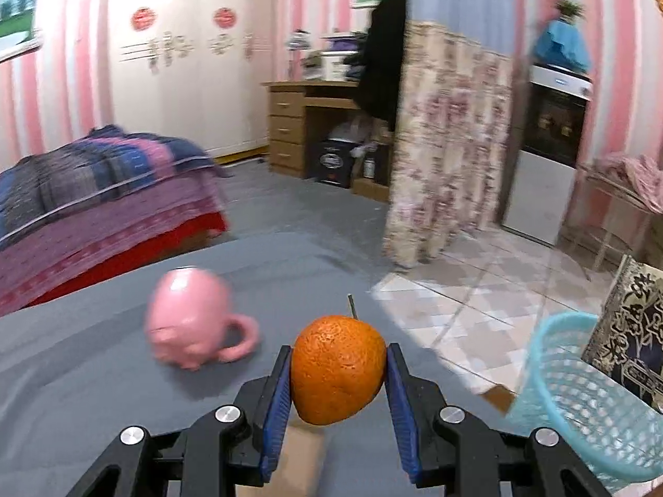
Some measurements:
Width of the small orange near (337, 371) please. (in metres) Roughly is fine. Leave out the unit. 0.03
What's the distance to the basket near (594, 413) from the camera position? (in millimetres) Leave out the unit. 342
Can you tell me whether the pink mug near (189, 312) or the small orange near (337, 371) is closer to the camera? small orange
